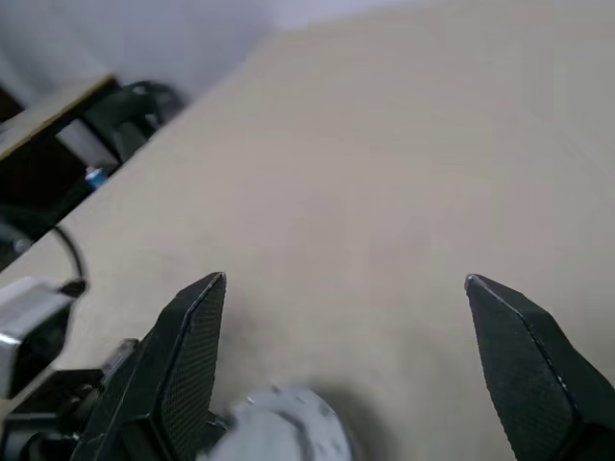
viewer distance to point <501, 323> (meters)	0.084
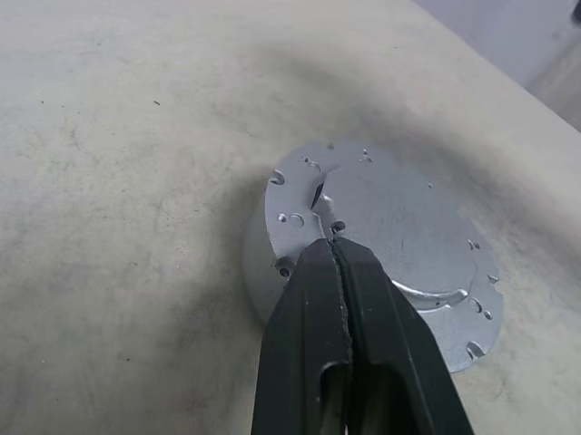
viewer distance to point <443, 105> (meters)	0.332
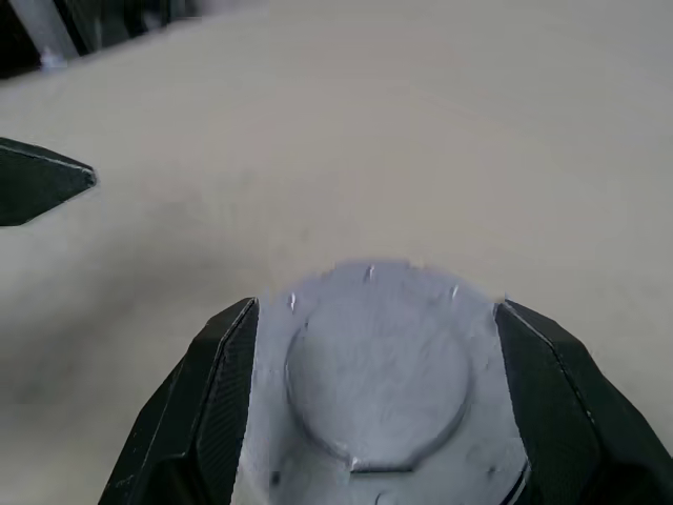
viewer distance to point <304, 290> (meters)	0.129
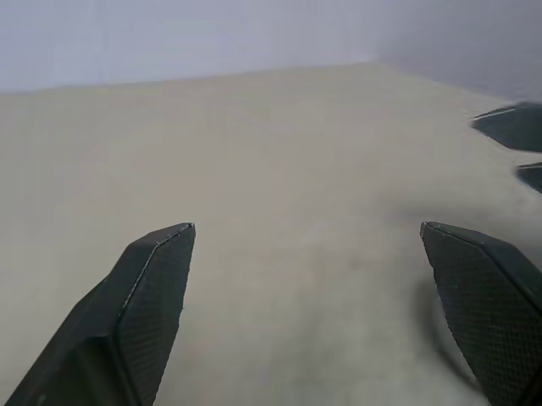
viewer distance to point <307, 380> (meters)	0.158
